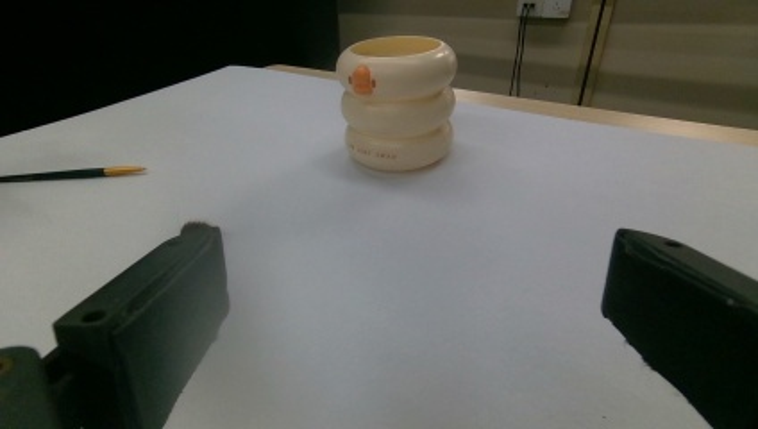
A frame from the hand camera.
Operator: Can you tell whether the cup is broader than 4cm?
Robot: yes
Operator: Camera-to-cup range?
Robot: 31.4cm
